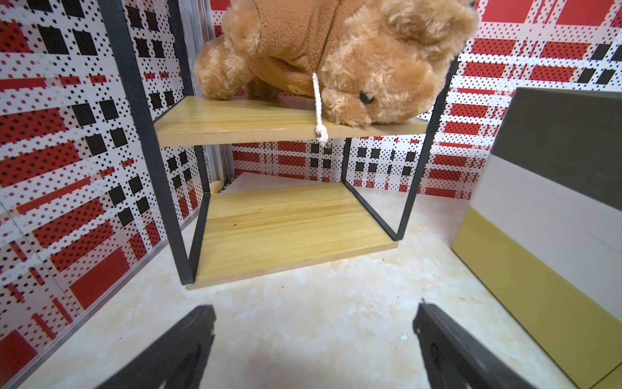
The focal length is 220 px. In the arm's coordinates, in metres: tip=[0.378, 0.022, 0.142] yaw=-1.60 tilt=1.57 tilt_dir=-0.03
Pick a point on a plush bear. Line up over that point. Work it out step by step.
Plush bear: pixel (337, 57)
Going straight down, the gripper lands: below the image
Error right in the image ≈ 0.016 m
Error up in the image ≈ 0.163 m
Image right, in the arm's axes = (cos(yaw), sin(yaw)) = (cos(-1.60), sin(-1.60)) = (-0.029, -1.000)
Image up, in the arm's axes = (-sin(yaw), cos(yaw)) = (1.000, -0.029)
Move = error right × image right + error up × image up = 0.016 × (-0.029, -1.000) + 0.163 × (1.000, -0.029) = (0.163, -0.021) m
New position = tip + move = (0.378, 0.022) + (0.163, -0.021) = (0.541, 0.001) m
Distance to move = √(0.163² + (-0.021)²) = 0.164 m
Already lined up (within 0.02 m)? 0.164 ≥ 0.02, so no
